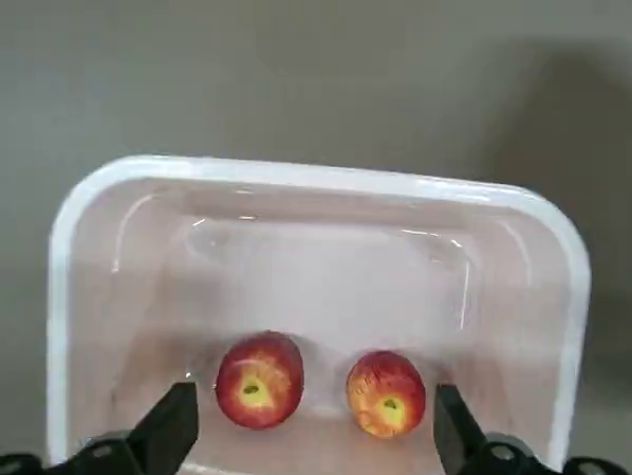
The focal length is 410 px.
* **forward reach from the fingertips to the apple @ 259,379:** 158 mm
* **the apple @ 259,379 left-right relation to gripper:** left
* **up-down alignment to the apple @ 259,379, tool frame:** down by 66 mm
